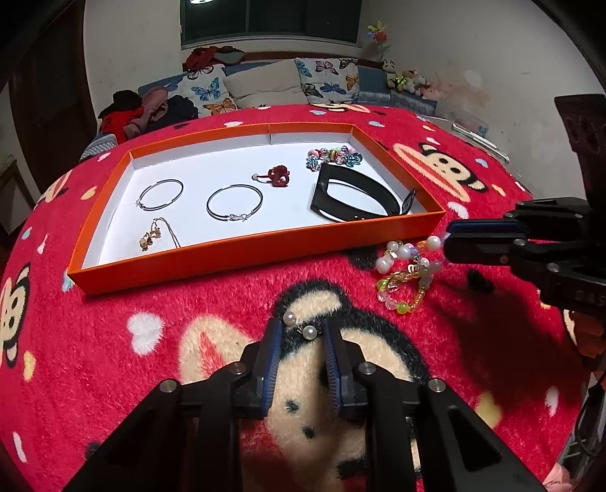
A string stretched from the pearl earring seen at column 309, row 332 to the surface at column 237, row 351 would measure 0.042 meters.
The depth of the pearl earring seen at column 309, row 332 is 0.128 meters.
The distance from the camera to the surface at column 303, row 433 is 0.094 meters.
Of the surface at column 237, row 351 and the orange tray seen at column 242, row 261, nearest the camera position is the surface at column 237, row 351.
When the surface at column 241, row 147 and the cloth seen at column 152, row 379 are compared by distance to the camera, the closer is the cloth seen at column 152, row 379.
